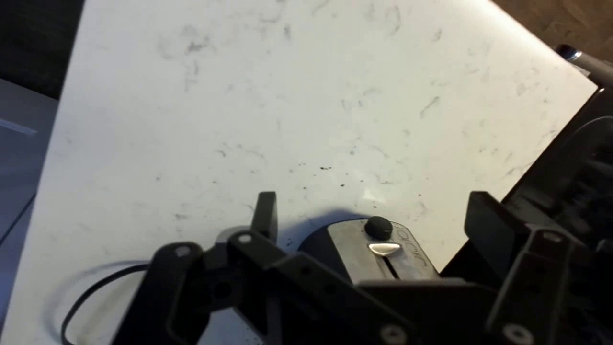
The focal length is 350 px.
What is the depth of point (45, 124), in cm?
102.7
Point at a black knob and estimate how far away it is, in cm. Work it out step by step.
Pixel: (377, 226)
Edges: (367, 222), (391, 234)
Span in the image = √((391 − 367)² + (234 − 222)²) = 27 px
Real span ≈ 2.7 cm
Depth = focal length × real span ÷ span in the image = 350 × 2.7 ÷ 27 = 35.0 cm
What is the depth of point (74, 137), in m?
0.291
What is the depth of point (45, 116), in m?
1.038
